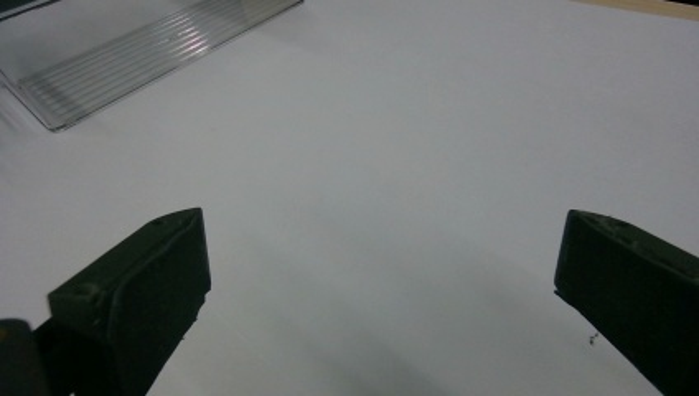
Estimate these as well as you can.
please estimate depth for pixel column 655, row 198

18.0 cm

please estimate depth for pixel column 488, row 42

28.4 cm

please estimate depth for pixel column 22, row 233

19.3 cm

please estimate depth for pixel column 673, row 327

6.3 cm

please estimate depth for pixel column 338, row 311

15.5 cm

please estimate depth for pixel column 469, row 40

28.8 cm

